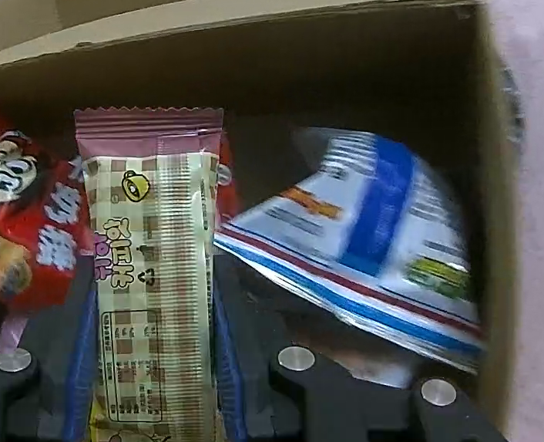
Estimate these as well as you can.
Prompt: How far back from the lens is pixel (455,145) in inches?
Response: 8.3 inches

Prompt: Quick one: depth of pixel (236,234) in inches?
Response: 6.4 inches

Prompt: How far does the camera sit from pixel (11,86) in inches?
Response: 7.9 inches

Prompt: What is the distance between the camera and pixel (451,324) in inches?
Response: 6.4 inches

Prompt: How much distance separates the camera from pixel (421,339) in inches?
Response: 6.3 inches

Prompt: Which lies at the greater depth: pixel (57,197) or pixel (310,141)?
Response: pixel (57,197)

